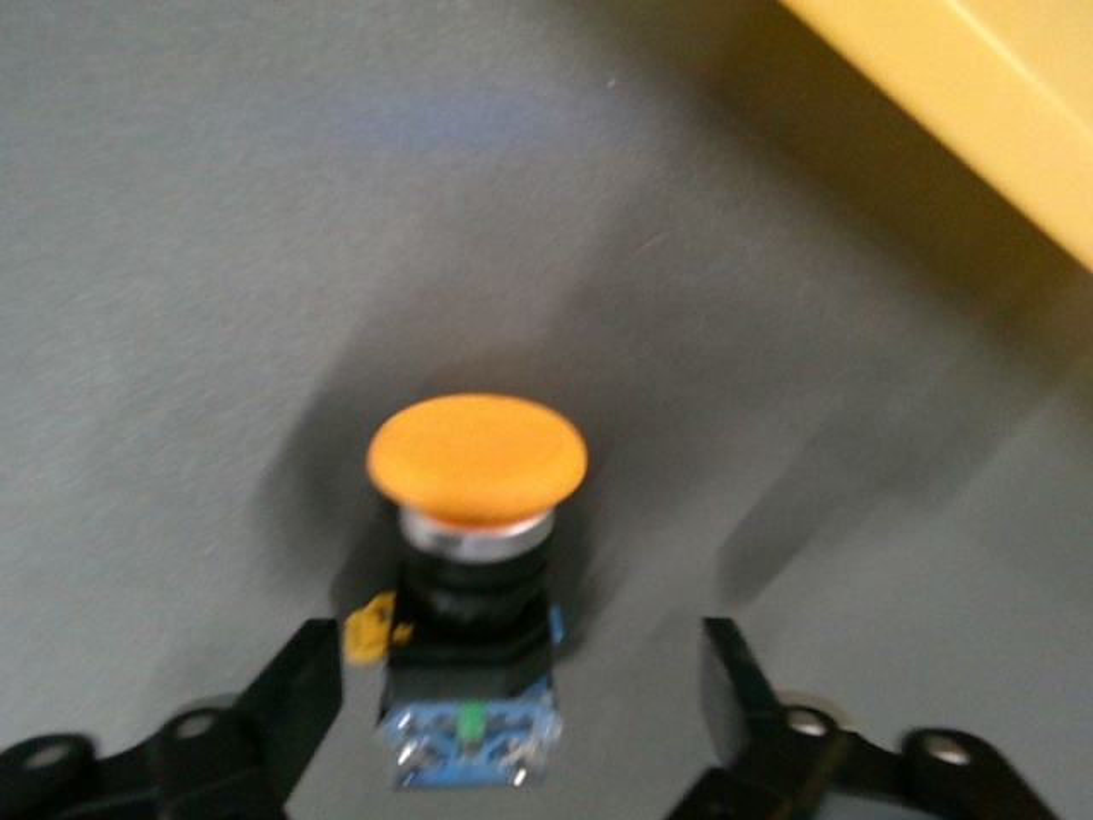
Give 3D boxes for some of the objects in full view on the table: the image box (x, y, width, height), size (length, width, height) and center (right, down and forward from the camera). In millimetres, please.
orange push button switch: [367, 393, 220, 135], [39, 15, 30], [-13, 8, 127] mm

